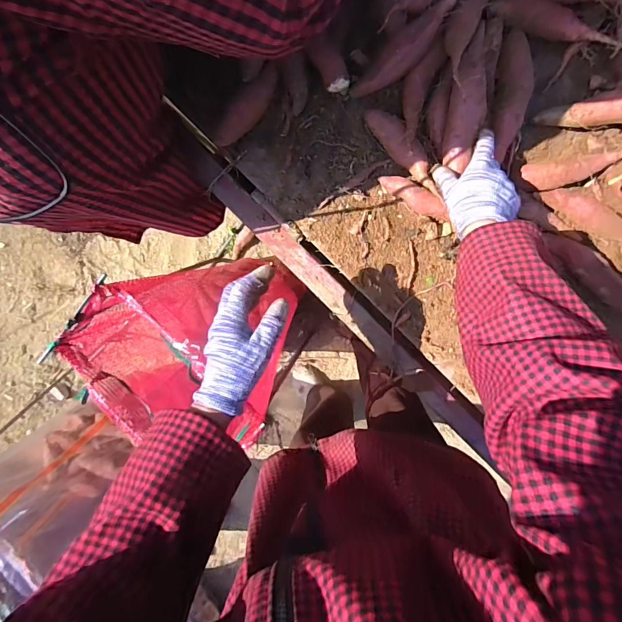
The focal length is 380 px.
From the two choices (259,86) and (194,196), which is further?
(194,196)

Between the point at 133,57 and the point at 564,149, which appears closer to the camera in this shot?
the point at 133,57

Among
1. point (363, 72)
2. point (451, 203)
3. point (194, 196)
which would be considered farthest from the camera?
point (194, 196)

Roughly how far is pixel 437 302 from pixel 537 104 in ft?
1.043

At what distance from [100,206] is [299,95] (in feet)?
0.969

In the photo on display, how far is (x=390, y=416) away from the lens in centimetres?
80.3

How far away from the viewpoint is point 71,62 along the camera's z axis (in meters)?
0.293

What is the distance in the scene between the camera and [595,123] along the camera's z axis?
457mm

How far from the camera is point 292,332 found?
4.373ft

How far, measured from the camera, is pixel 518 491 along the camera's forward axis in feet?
0.797

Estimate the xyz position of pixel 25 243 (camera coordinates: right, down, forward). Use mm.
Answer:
(-988, -248, 1380)

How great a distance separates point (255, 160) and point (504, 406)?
451 mm

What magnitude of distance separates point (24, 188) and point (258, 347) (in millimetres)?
259

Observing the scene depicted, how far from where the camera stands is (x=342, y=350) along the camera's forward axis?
1.352 meters

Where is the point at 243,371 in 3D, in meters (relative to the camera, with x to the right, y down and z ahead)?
(-0.064, 0.056, 0.391)

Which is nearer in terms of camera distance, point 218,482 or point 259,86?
point 218,482

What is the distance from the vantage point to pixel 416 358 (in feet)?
2.003

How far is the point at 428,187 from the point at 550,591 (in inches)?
17.21

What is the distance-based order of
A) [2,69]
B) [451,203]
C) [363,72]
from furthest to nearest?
[363,72] > [451,203] > [2,69]

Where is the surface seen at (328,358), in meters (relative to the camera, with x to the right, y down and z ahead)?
(0.067, 0.155, 1.351)

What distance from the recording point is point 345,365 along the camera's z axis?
4.509ft

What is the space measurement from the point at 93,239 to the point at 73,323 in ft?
2.927

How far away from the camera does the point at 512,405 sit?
0.308 meters
